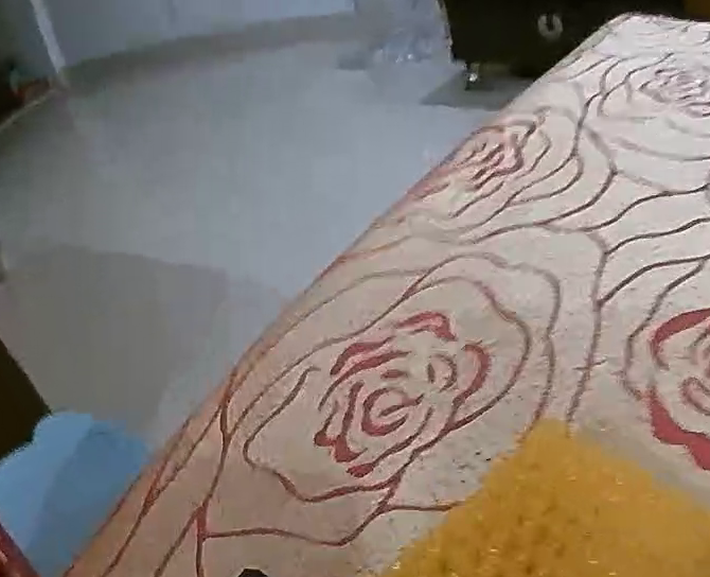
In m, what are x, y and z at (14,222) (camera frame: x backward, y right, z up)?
(-1.803, -1.050, 0.240)

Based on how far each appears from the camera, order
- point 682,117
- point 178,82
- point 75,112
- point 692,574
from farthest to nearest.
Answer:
point 75,112, point 178,82, point 682,117, point 692,574

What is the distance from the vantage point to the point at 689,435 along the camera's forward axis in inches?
5.81

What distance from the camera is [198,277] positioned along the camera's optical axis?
1.132 m

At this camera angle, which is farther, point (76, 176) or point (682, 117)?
point (76, 176)

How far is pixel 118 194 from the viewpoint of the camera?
1618 mm

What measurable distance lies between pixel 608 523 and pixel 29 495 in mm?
377

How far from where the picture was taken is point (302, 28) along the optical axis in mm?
2229

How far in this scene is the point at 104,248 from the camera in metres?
1.382

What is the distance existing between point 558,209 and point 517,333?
0.241 ft

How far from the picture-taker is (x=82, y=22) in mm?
3050

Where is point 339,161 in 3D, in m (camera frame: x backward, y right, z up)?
(-1.334, -0.038, 0.260)

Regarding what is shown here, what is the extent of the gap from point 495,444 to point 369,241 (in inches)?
4.58

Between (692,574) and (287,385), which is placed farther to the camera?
(287,385)

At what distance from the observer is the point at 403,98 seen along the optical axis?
60.04 inches

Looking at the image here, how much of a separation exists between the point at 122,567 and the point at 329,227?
3.222ft

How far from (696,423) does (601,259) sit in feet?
0.257

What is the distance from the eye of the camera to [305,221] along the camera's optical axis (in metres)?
1.172

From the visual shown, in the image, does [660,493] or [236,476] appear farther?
[236,476]

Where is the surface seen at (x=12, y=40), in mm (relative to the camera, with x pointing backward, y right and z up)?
(-3488, -2208, 1601)

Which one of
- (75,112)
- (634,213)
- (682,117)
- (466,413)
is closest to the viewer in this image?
(466,413)

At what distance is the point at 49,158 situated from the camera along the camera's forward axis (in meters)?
2.206

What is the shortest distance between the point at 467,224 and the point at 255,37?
7.760 feet
